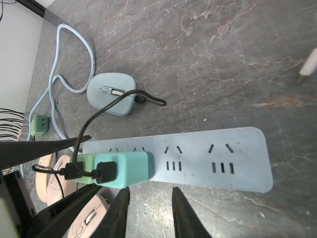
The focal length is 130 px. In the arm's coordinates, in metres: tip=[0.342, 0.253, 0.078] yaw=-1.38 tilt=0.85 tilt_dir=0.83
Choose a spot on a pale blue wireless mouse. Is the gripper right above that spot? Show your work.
Pale blue wireless mouse: pixel (110, 92)
Spot straight below the gripper: (173, 181)
Error right in the image: about -0.090 m
Error up in the image: about 0.100 m
Image right, in the arm's axes = (cos(yaw), sin(yaw)) = (cos(-1.38), sin(-1.38)) = (0.190, -0.982)
Image up, in the arm's axes = (-sin(yaw), cos(yaw)) = (0.982, 0.190)
Move = error right * image right + error up * image up = -0.090 * (0.190, -0.982) + 0.100 * (0.982, 0.190) = (0.081, 0.107) m
Target = tip + move = (0.342, 0.253) + (0.081, 0.107) = (0.423, 0.360) m
Length of the move = sqrt(0.081^2 + 0.107^2) = 0.134 m
Lined up (within 0.02 m)? 0.134 >= 0.02, so no
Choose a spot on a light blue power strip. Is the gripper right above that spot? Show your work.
Light blue power strip: pixel (200, 162)
Spot straight below the gripper: (173, 181)
Error right in the image: about 0.026 m
Error up in the image: about 0.018 m
Image right, in the arm's axes = (cos(yaw), sin(yaw)) = (cos(-1.38), sin(-1.38)) = (0.190, -0.982)
Image up, in the arm's axes = (-sin(yaw), cos(yaw)) = (0.982, 0.190)
Move = error right * image right + error up * image up = 0.026 * (0.190, -0.982) + 0.018 * (0.982, 0.190) = (0.023, -0.022) m
Target = tip + move = (0.342, 0.253) + (0.023, -0.022) = (0.365, 0.231) m
Length of the move = sqrt(0.023^2 + (-0.022)^2) = 0.032 m
Lined up (within 0.02 m)? 0.032 >= 0.02, so no
